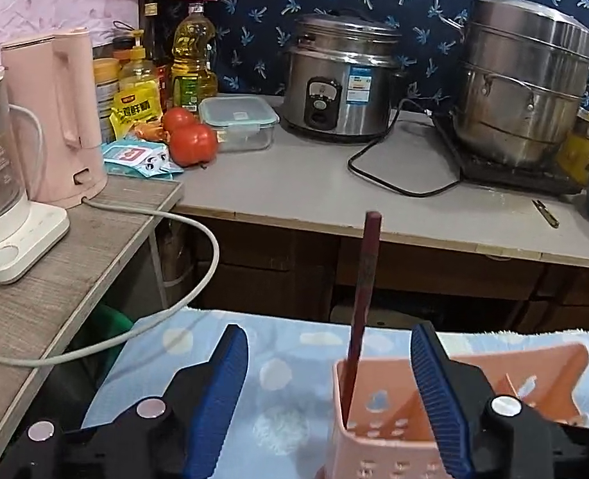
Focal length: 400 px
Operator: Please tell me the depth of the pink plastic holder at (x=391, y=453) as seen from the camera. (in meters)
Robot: Approximately 0.181 meters
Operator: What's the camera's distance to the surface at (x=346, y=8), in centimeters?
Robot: Approximately 89.3 centimeters
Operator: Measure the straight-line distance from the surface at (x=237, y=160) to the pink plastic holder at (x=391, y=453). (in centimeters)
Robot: Approximately 61.3 centimeters
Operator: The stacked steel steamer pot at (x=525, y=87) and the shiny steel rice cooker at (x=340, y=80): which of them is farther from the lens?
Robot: The shiny steel rice cooker
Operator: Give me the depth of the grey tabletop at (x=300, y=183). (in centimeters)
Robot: Approximately 65.7 centimeters
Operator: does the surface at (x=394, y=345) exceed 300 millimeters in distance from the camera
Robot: Yes
